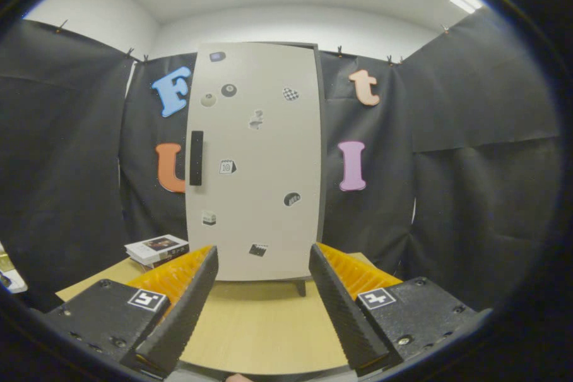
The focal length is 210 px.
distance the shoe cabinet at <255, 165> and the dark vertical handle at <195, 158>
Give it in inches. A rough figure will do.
Somewhere around 6 in.
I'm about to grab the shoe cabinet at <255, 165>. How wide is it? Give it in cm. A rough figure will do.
Looks like 34 cm.
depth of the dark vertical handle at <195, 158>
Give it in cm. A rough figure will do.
Maybe 49 cm.
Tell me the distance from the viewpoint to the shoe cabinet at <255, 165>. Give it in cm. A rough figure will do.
About 50 cm.
